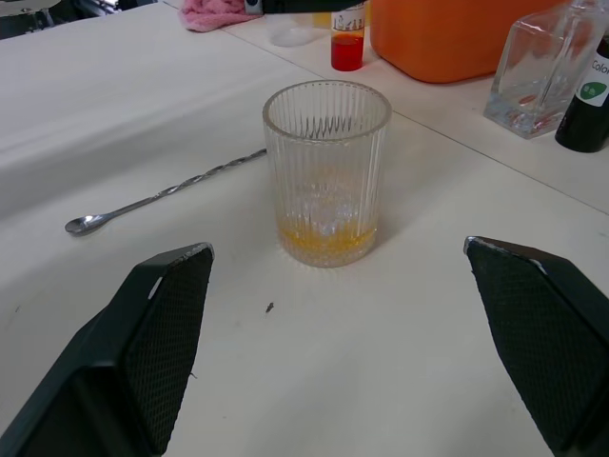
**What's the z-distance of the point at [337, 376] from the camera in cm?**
18.7 cm

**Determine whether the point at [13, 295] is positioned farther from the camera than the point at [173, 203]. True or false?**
false

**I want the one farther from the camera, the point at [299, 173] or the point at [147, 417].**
the point at [299, 173]

